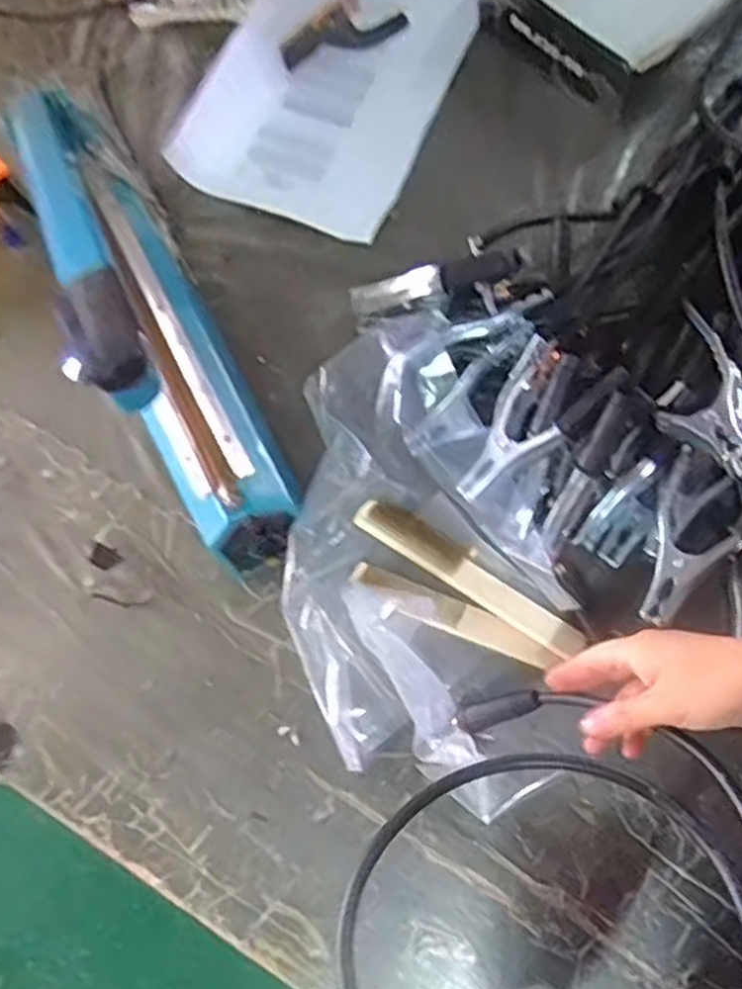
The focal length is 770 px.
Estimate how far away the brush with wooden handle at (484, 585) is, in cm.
58.9
